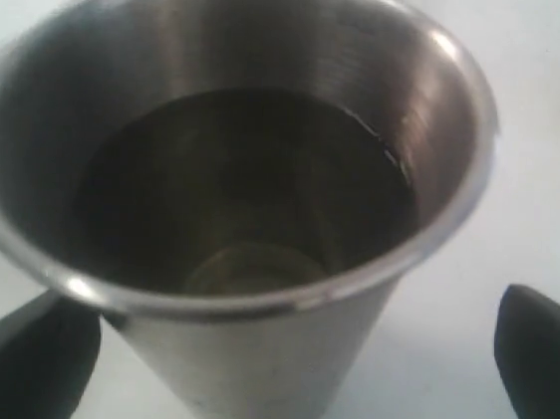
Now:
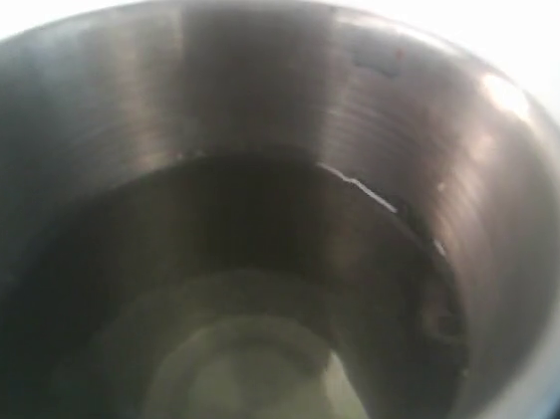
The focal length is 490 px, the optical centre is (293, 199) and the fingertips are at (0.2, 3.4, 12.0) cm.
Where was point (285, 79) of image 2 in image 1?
[284, 32]
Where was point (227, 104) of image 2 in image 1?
[238, 53]
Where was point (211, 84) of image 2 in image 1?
[225, 37]
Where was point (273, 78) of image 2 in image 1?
[274, 31]
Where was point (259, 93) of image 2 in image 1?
[263, 43]
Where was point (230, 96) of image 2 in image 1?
[240, 46]
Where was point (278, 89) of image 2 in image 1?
[278, 40]
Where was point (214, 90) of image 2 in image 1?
[228, 41]
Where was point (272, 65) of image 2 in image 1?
[274, 21]
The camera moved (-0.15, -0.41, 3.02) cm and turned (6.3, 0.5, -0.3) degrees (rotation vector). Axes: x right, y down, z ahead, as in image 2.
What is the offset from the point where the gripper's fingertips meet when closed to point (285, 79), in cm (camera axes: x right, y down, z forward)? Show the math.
Same point in image 1: (284, 32)
Lens distortion: small, but there's too little parallax to triangulate reliably
Depth by eye ≈ 10.2 cm
Right of the camera = (x − centre x) × depth / focal length = (285 − 293) × 10.2 / 490 = -0.2 cm
Down from the camera = (y − centre y) × depth / focal length = (79 − 199) × 10.2 / 490 = -2.5 cm
From the fingertips = (right, down, depth) − fingertips = (-0.2, -2.5, 10.2) − (0.2, 3.4, 12.0) = (-0.4, -5.9, -1.8) cm
Would closing now pinch that exact spot? no
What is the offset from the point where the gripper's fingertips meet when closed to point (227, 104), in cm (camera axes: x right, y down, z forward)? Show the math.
Same point in image 1: (238, 53)
Lens distortion: small
Corrected for the turn = (238, 53) rotated by (-6.3, -0.5, 0.3) degrees = (236, 110)
Disparity in x = 236 − 227 = 9 px, too small to triangulate
Depth by eye ≈ 10.6 cm
Right of the camera = (x − centre x) × depth / focal length = (227 − 293) × 10.6 / 490 = -1.4 cm
Down from the camera = (y − centre y) × depth / focal length = (104 − 199) × 10.6 / 490 = -2.1 cm
From the fingertips = (right, down, depth) − fingertips = (-1.4, -2.1, 10.6) − (0.2, 3.4, 12.0) = (-1.6, -5.5, -1.4) cm
Would closing now pinch that exact spot? no
